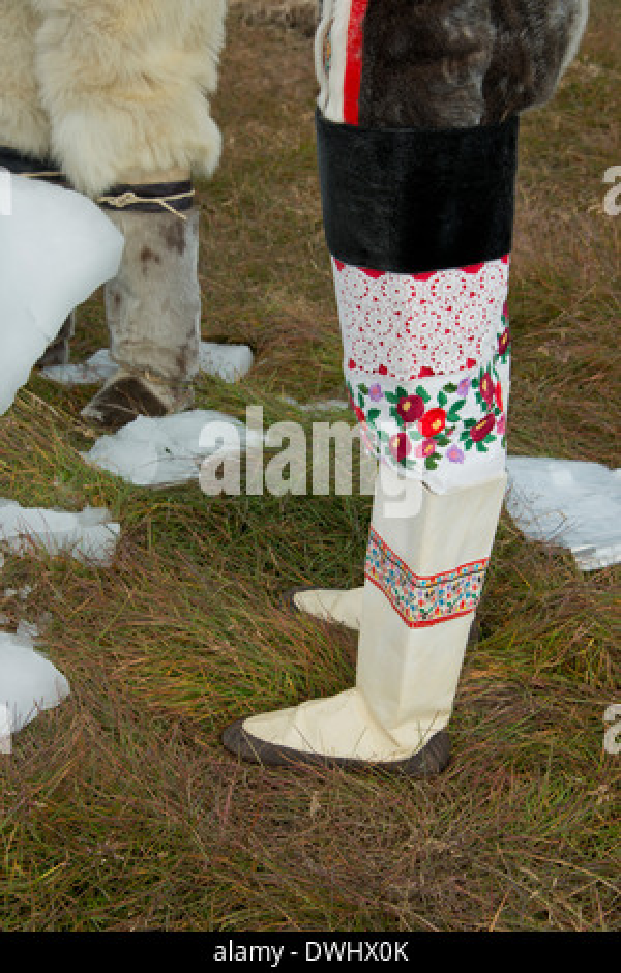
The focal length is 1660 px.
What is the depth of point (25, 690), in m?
2.110
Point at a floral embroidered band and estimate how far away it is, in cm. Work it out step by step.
Pixel: (429, 365)
Edge pixels: (410, 276), (450, 477)
Span in the image = √((450 − 410)² + (477 − 276)²) = 205 px
True span ≈ 22.8 cm
Distance = focal length × true span ÷ span in the image = 1660 × 22.8 ÷ 205 = 184.6 cm
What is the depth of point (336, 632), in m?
2.246
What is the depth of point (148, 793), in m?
1.985
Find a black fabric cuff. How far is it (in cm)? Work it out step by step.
Pixel: (417, 195)
Edge pixels: (321, 193), (514, 195)
Span in the image = √((514 − 321)² + (195 − 193)²) = 193 px
True span ≈ 20.5 cm
Distance = focal length × true span ÷ span in the image = 1660 × 20.5 ÷ 193 = 176.3 cm
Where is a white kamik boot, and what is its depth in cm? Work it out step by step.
Pixel: (396, 642)
Edge pixels: (330, 764), (495, 477)
Span in the image = √((495 − 330)² + (764 − 477)²) = 331 px
True span ≈ 39.9 cm
Distance = focal length × true span ÷ span in the image = 1660 × 39.9 ÷ 331 = 200.1 cm
